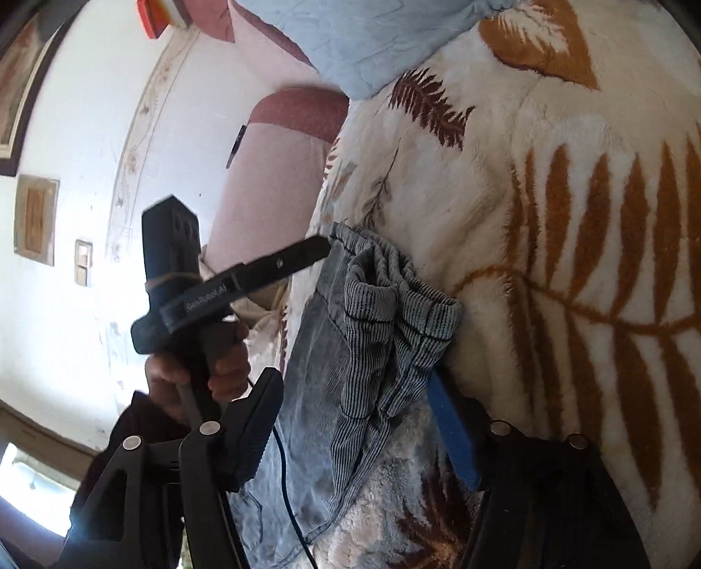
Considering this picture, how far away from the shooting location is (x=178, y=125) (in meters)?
0.613

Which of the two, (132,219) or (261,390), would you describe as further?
(132,219)

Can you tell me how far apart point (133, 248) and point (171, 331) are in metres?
0.805

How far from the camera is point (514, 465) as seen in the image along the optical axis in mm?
47

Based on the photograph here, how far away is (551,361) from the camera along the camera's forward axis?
0.063 meters

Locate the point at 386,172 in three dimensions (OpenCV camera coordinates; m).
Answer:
(0.027, -0.087, 0.208)

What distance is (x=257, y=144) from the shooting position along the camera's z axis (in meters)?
0.489

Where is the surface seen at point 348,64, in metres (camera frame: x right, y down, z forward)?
(-0.003, -0.295, 0.298)

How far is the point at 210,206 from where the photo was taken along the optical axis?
2.423 feet

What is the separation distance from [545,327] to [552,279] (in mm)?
14

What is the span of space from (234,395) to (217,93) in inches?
31.44

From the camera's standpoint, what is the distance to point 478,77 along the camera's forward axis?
0.117 m

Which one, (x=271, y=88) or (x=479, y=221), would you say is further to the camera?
(x=271, y=88)

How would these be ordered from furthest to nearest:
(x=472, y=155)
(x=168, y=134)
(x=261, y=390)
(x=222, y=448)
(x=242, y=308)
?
1. (x=168, y=134)
2. (x=242, y=308)
3. (x=472, y=155)
4. (x=261, y=390)
5. (x=222, y=448)

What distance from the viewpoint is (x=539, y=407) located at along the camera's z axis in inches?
2.44

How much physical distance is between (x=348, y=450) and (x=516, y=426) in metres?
0.090

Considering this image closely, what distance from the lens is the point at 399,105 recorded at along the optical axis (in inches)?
8.79

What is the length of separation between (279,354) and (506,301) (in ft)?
1.358

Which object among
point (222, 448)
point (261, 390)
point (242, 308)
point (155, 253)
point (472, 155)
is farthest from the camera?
point (242, 308)

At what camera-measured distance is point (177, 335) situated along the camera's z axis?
0.580 ft

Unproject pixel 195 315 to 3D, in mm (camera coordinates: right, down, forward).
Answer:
(-97, 18, 159)

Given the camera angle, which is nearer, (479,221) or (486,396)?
(486,396)
